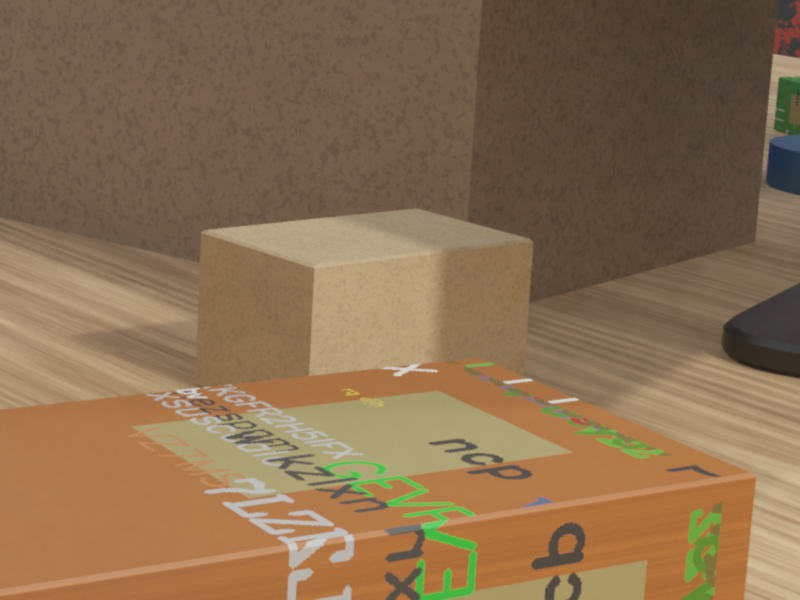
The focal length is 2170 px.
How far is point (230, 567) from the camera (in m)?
0.361
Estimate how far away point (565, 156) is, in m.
0.722
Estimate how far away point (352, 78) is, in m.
0.701
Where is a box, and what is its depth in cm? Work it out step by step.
Location: (359, 296)
Opposite edges: (198, 302), (529, 289)
Span in the image = sqrt((529 - 198)^2 + (302 - 289)^2) = 331 px
True span ≈ 9.1 cm
Distance from the camera = focal length * true span / span in the image = 2170 * 9.1 / 331 = 59.7 cm
